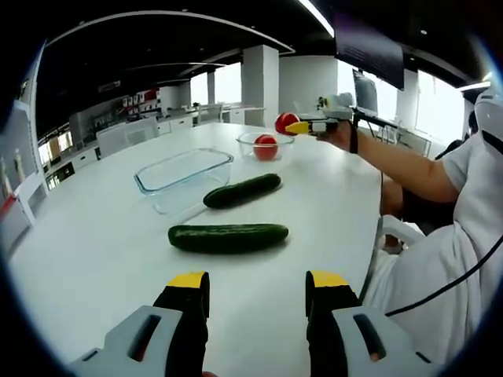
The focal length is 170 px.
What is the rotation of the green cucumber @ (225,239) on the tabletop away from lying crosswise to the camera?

4°

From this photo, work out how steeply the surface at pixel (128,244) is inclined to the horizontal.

0°

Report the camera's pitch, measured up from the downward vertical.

60°

